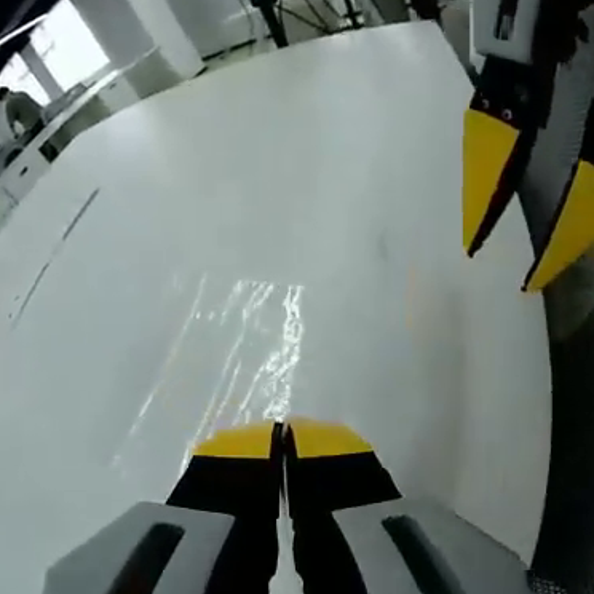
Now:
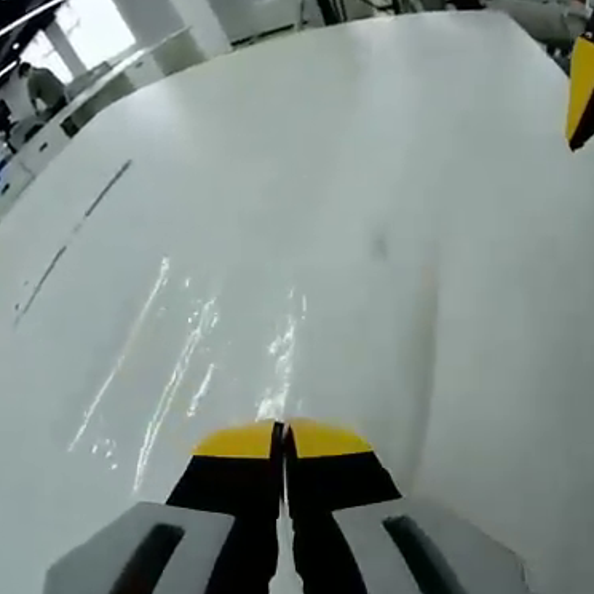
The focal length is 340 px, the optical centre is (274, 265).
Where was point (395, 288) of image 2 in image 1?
[270, 276]
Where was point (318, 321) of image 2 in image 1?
[217, 303]
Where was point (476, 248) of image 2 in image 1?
[336, 241]
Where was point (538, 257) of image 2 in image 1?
[388, 244]
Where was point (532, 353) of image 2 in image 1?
[369, 318]
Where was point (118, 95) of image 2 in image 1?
[95, 119]
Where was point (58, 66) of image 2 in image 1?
[34, 88]
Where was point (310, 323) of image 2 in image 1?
[212, 304]
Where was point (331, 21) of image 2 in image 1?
[283, 44]
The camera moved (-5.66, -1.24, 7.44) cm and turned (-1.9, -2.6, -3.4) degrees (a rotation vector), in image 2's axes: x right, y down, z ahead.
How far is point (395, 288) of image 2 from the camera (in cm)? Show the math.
Match in image 1: (270, 276)
Lens distortion: small
With the camera's turn undone = (270, 276) rotated by (1.9, 2.6, 3.4) degrees = (285, 265)
Disparity in x = 285 − 395 = -110 px
Pixels from centre = 285 − 274 = 11 px
Depth = (focal length × move right − pixels from centre × move ahead) / disparity = (340 × (-5.66) − 11 × 7.44) / (-110) = (-1924.4 − 81.84) / (-110) = -2006.24 / (-110) = 18.2 cm
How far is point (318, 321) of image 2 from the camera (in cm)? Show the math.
Match in image 1: (217, 303)
Lens distortion: small
With the camera's turn undone = (217, 303) rotated by (1.9, 2.6, 3.4) degrees = (231, 288)
Disparity in x = 231 − 318 = -87 px
Pixels from centre = 231 − 274 = -43 px
Depth = (focal length × move right − pixels from centre × move ahead) / disparity = (340 × (-5.66) − (-43) × 7.44) / (-87) = (-1924.4 − (-319.92)) / (-87) = -1604.48 / (-87) = 18.4 cm
